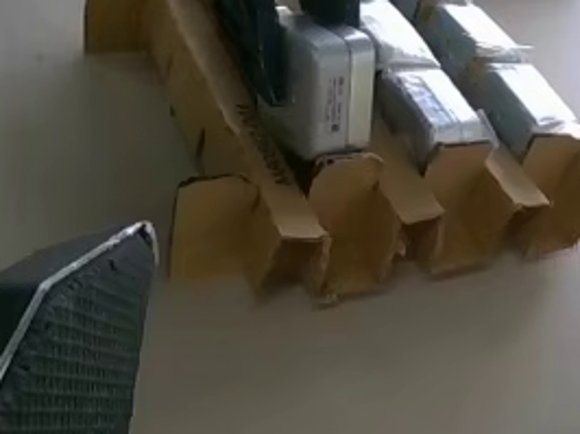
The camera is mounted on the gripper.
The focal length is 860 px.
the tray located at (x=225, y=238) z distance from camera: 0.30 m.
the surface at (x=103, y=341) z distance from camera: 0.09 m.
the surface at (x=38, y=286) z distance from camera: 0.08 m.
the surface at (x=256, y=293) z distance from camera: 0.30 m.
the surface at (x=33, y=350) z distance from camera: 0.07 m.
